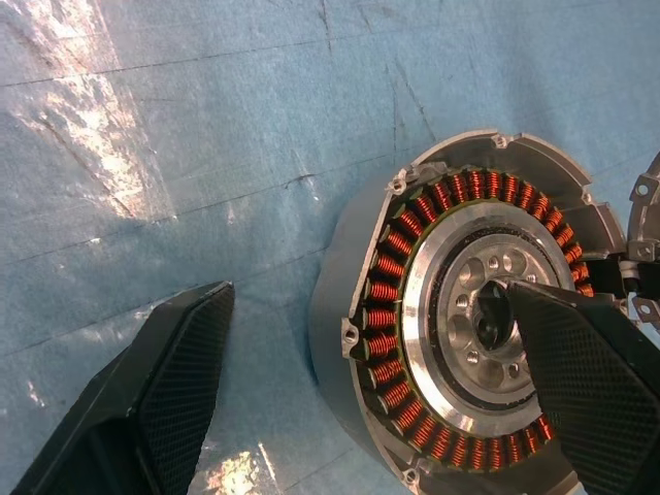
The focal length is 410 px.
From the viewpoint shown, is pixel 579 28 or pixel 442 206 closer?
pixel 442 206

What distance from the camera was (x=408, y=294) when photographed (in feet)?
0.350

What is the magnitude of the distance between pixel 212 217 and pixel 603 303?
93 mm

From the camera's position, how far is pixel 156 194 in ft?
0.348

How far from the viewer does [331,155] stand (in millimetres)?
129

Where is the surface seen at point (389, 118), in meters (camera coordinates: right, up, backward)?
(0.022, 0.046, -0.140)

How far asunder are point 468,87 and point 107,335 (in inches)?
5.88

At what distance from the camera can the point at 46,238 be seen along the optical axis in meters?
0.095

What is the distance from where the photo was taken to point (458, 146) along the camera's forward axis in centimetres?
11.6

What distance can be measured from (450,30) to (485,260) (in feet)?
0.312

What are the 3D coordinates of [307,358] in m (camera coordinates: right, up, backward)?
(-0.005, -0.031, -0.119)

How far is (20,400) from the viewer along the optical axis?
3.55 inches

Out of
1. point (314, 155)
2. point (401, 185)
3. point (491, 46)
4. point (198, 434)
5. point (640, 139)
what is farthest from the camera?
point (640, 139)

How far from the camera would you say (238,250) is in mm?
115

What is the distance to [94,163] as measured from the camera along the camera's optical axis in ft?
0.329

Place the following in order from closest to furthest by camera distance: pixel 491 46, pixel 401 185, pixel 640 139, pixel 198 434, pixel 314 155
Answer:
pixel 198 434 → pixel 401 185 → pixel 314 155 → pixel 491 46 → pixel 640 139

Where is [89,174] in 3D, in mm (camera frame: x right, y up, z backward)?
(-58, 19, -100)

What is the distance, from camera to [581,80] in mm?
189

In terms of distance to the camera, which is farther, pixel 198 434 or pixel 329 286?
pixel 329 286

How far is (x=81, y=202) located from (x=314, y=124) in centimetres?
6.9

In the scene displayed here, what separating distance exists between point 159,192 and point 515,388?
11.1 cm

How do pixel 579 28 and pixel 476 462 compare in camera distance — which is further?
pixel 579 28

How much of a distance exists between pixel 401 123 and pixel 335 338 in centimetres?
8.3
